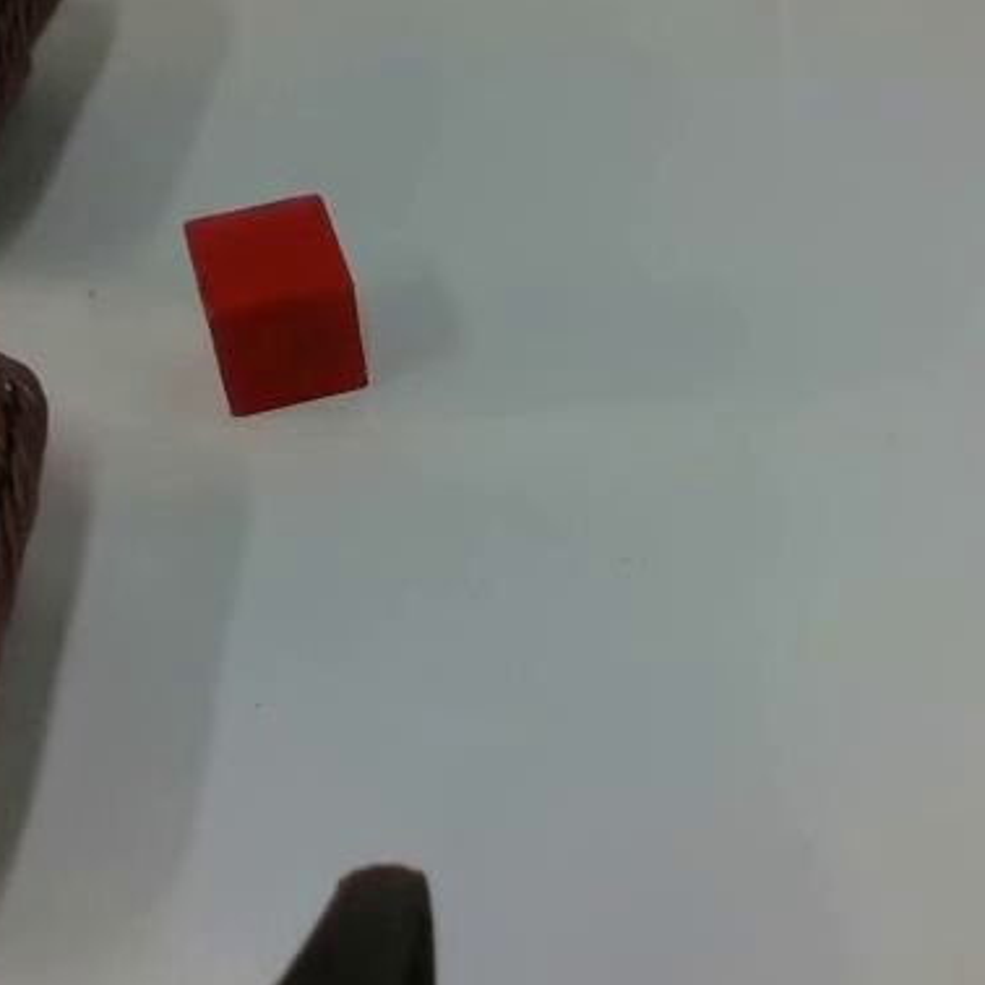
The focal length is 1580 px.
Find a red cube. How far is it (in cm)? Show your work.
Location: (272, 272)
Edge pixels: (255, 206), (303, 398)
Size in pixels = √((303 − 255)² + (398 − 206)²) = 198 px
Real size ≈ 6.6 cm
Depth = focal length × real size / size in pixels = 1580 × 6.6 / 198 = 52.7 cm
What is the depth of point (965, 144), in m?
0.624
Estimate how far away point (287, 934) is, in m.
0.421
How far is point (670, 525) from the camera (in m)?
0.507
